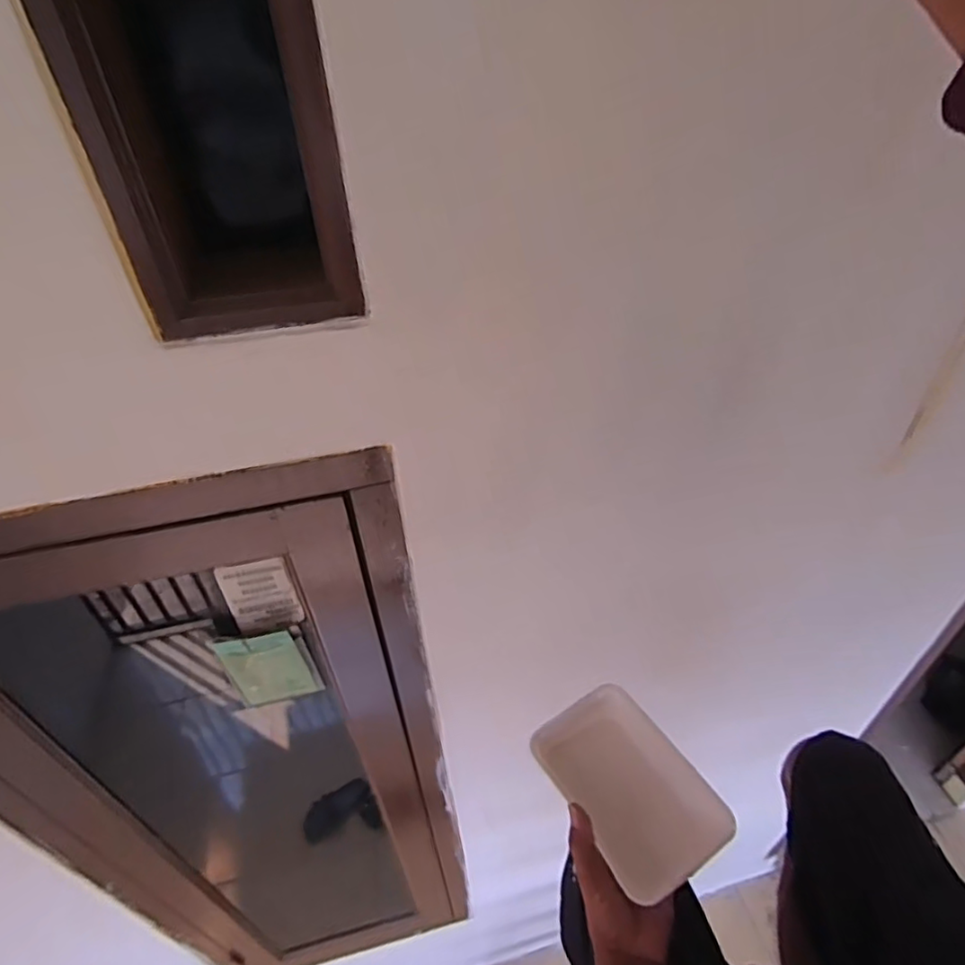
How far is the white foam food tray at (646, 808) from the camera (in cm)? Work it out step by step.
Opposite edges: (575, 702), (693, 875)
Actual size ~ 19.3 cm
Size in the image = sqrt((693 - 575)**2 + (875 - 702)**2) = 209 px
Focal length ~ 590 px
Distance from the camera = focal length * actual size / size in the image = 590 * 19.3 / 209 = 54.5 cm
